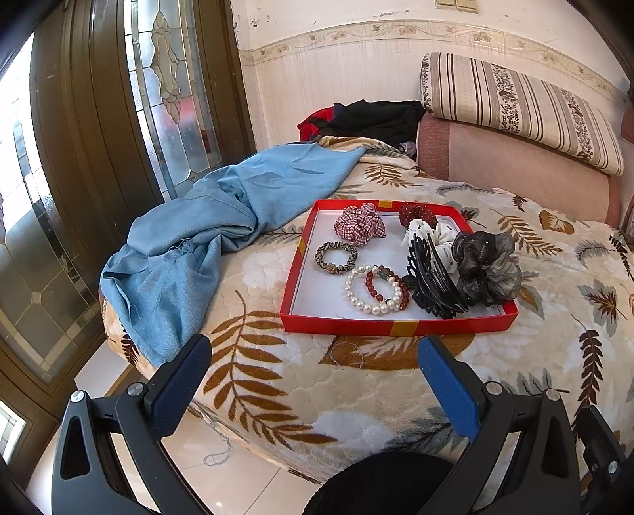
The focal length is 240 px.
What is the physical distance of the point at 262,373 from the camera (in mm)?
222

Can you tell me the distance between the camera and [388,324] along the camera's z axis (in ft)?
0.71

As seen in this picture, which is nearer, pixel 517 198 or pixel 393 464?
pixel 393 464

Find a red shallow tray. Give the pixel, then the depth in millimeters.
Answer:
(393, 327), 220 millimeters

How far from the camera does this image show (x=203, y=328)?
0.870ft

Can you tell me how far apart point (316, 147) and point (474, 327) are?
0.70m

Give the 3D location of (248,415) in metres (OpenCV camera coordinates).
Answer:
(-0.067, 0.149, 0.203)

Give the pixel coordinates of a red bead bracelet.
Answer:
[370, 286]

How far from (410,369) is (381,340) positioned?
43 millimetres

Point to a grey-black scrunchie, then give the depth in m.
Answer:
(488, 266), 0.207 m

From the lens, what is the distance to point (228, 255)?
0.37m

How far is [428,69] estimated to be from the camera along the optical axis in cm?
49.6

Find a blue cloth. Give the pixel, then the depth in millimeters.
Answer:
(207, 238), 342 millimeters

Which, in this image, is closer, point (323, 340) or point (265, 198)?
point (323, 340)

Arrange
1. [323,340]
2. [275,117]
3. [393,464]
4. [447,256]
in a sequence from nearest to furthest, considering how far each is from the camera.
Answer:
1. [393,464]
2. [323,340]
3. [447,256]
4. [275,117]

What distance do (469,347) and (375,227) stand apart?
216 mm

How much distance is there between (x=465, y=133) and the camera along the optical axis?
0.53m

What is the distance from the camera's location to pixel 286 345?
0.783 feet

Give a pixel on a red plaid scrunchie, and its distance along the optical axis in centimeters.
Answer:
(358,223), 33.8 centimeters

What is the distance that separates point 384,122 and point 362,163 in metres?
0.25

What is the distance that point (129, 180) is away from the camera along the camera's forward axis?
2.170 ft

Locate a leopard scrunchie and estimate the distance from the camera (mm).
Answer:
[335, 256], 331 mm

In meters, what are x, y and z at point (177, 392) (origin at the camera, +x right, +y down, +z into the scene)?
(-0.051, 0.047, 0.070)
